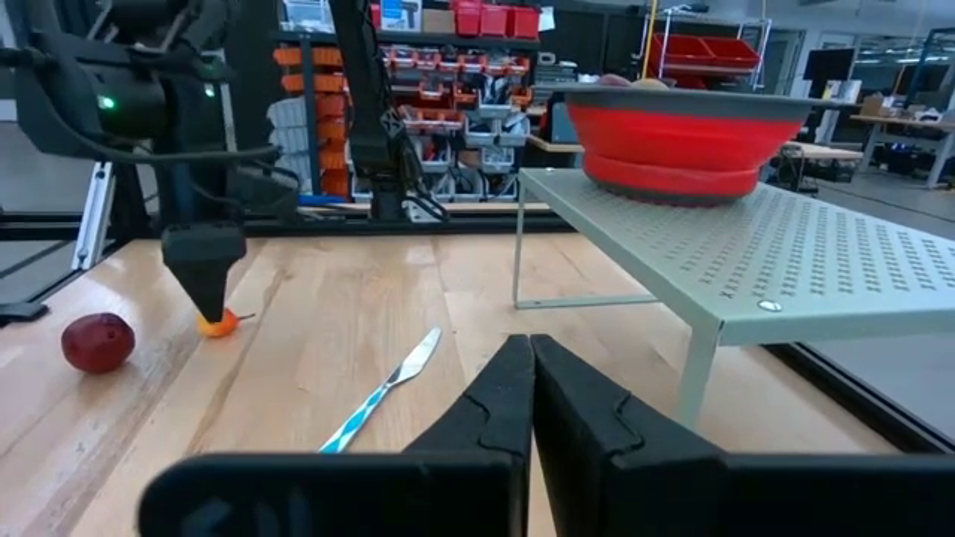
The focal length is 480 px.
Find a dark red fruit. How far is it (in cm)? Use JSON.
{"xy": [97, 340], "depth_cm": 37.5}
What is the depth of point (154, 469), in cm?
30.2
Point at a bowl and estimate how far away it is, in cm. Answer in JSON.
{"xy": [678, 143], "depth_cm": 33.0}
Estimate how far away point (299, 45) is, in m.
2.61
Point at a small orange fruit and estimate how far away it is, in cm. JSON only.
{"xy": [220, 328], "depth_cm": 44.5}
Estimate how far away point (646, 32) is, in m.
5.00
